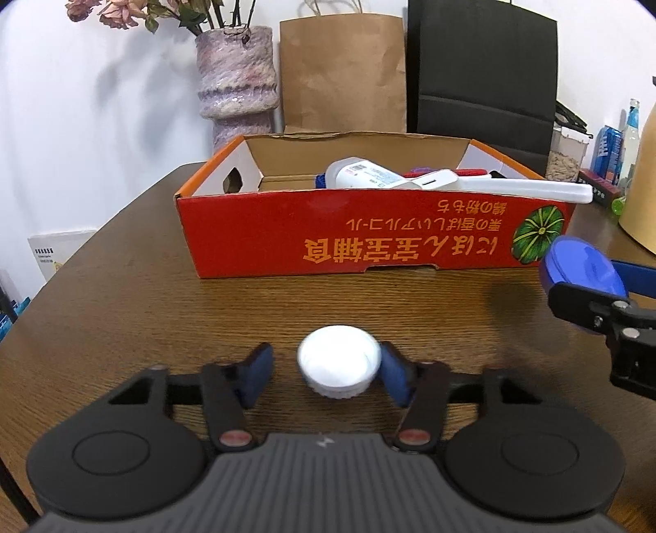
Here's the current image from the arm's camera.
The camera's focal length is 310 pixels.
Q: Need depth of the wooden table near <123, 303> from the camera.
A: 8.2 inches
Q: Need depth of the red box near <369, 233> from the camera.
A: 8.3 inches
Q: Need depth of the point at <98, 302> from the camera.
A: 8.2 inches
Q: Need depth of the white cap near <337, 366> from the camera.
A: 5.4 inches
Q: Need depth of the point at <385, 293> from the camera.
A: 8.5 inches
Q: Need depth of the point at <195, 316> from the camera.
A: 7.8 inches
